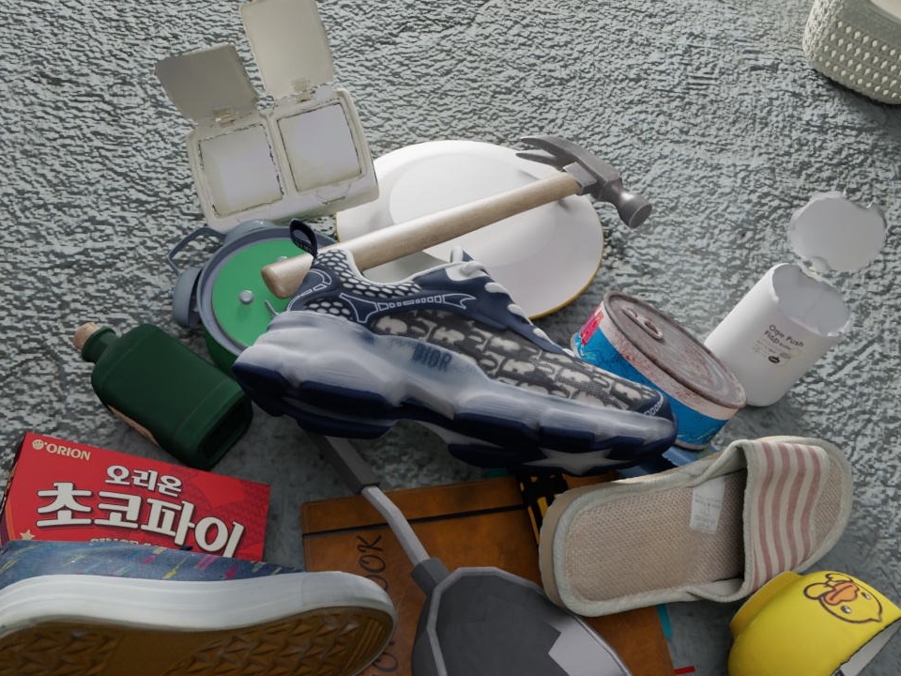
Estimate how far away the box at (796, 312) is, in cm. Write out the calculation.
Edges: (881, 209), (745, 402)
True span parallel to the image plane ≈ 18.5 cm
Apparent span = sqrt((881 - 745)^2 + (402 - 209)^2) = 236 px
Focal length ≈ 860 px
Depth = focal length * true span / apparent span = 860 * 18.5 / 236 = 67.4 cm
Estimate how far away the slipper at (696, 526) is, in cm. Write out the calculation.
Edges: (541, 578), (852, 487)
True span parallel to the image plane ≈ 21.5 cm
Apparent span = sqrt((852 - 541)^2 + (578 - 487)^2) = 324 px
Depth = focal length * true span / apparent span = 860 * 21.5 / 324 = 57.1 cm
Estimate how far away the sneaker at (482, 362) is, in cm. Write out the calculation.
Edges: (241, 353), (674, 443)
True span parallel to the image plane ≈ 27.6 cm
Apparent span = sqrt((674 - 241)^2 + (443 - 353)^2) = 442 px
Depth = focal length * true span / apparent span = 860 * 27.6 / 442 = 53.7 cm
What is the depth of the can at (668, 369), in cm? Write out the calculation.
Edges: (596, 307), (724, 425)
True span parallel to the image plane ≈ 13.0 cm
Apparent span = sqrt((724 - 596)^2 + (425 - 307)^2) = 174 px
Depth = focal length * true span / apparent span = 860 * 13.0 / 174 = 64.3 cm
